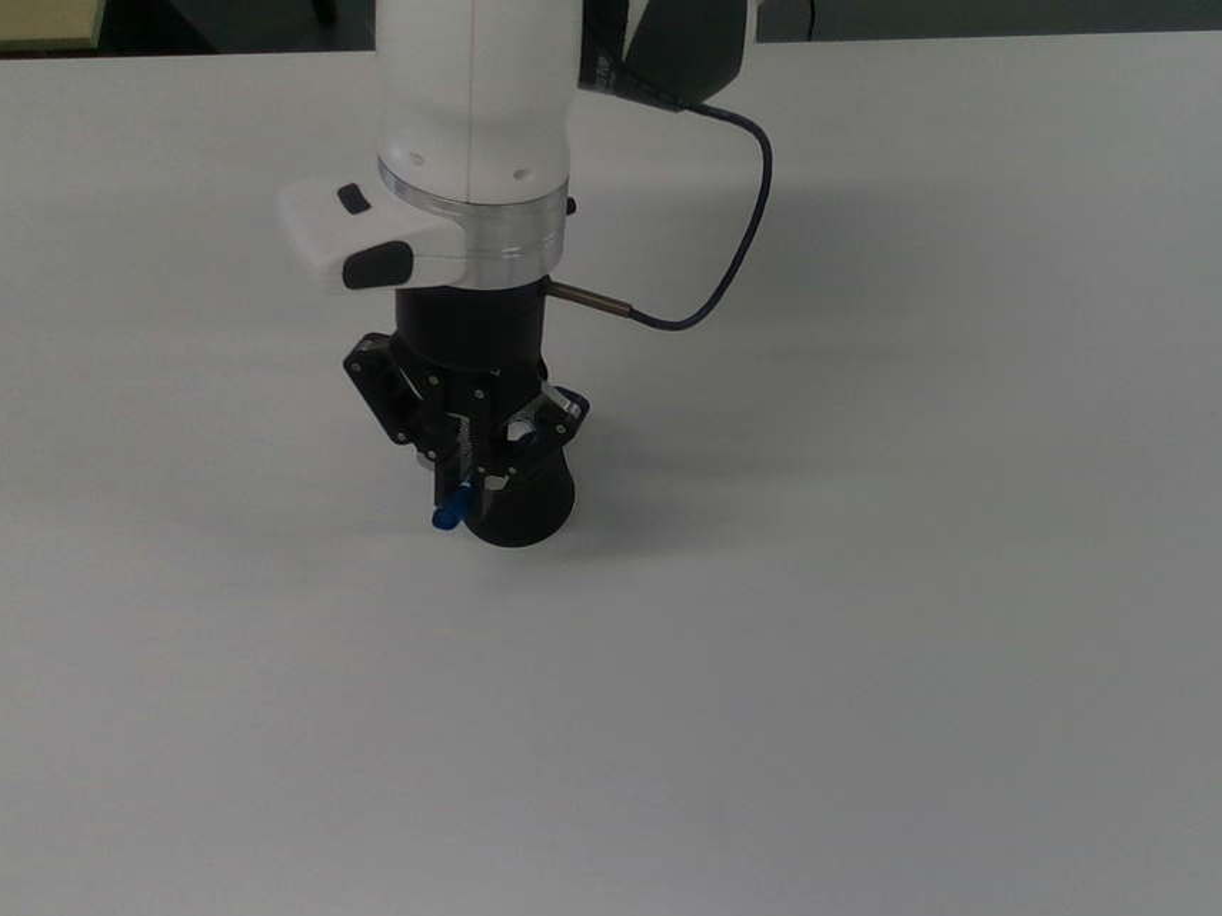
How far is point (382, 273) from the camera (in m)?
0.581
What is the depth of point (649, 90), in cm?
63.7
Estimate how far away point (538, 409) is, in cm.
69.2
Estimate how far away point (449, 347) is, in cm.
63.6
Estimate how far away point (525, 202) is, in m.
0.582
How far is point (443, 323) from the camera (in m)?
0.627
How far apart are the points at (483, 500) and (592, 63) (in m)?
0.259
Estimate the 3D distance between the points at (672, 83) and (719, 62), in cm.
2.5
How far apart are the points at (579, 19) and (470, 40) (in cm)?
5.3
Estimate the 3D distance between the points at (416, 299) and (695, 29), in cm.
18.7
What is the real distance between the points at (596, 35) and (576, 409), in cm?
19.5
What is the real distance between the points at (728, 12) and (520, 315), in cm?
17.8
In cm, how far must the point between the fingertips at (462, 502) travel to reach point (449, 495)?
1.0
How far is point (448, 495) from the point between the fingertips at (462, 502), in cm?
1.1
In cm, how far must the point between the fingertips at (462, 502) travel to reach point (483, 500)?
2.2
